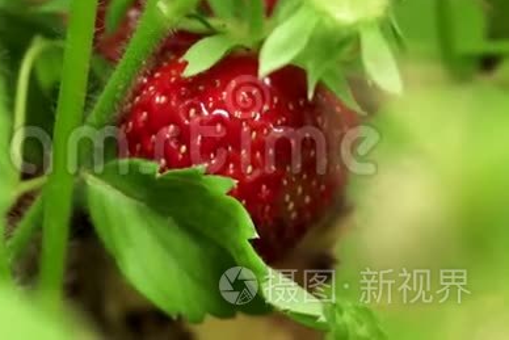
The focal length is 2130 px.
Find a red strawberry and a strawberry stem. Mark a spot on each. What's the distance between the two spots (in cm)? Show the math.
Red strawberry: pixel (247, 138), depth ≈ 25.9 cm
Strawberry stem: pixel (22, 93), depth ≈ 26.6 cm
Offset in the image plane ≈ 2.8 cm
Depth offset = 26.6 − 25.9 = 0.7 cm
Straight-line distance = √(offset in the image plane² + depth offset²) = √(2.8² + 0.7²) = 2.9 cm
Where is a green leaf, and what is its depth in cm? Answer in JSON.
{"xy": [169, 233], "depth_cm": 25.3}
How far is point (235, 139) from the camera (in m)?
0.26
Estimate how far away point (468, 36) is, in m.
0.31
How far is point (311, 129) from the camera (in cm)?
26.5
